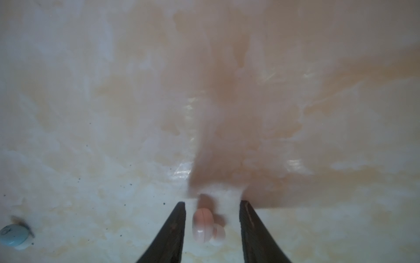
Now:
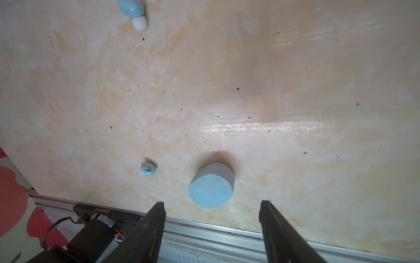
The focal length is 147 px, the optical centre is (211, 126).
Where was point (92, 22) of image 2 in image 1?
out of view
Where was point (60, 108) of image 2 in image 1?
out of view
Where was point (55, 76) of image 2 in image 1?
out of view
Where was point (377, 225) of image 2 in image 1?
out of view
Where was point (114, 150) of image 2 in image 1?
out of view
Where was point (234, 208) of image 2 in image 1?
out of view
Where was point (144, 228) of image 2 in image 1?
on the gripper
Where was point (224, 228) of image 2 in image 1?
out of view
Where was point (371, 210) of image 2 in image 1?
out of view
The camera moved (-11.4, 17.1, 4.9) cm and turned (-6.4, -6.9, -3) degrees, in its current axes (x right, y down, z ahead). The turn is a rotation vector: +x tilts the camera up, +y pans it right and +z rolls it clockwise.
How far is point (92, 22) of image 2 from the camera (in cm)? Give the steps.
In image 1: out of view, so can't triangulate
Depth by eye ~ 15.5 cm
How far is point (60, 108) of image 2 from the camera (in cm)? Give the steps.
In image 1: out of view, so can't triangulate
Depth by eye ~ 22.8 cm
